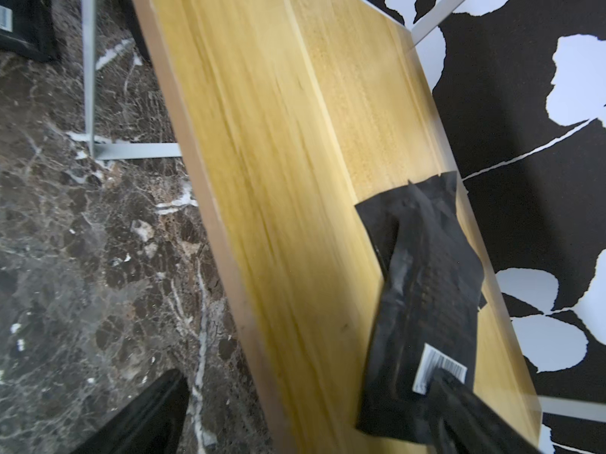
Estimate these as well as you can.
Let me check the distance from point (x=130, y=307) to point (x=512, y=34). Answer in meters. It's about 0.498 m.
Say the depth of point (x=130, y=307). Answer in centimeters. Somewhere near 18.0 cm.
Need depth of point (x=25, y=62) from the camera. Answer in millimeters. Its depth is about 179 mm.
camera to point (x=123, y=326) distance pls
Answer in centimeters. It's 17.5 cm away.
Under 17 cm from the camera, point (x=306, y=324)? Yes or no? Yes
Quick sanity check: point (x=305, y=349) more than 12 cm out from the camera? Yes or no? No
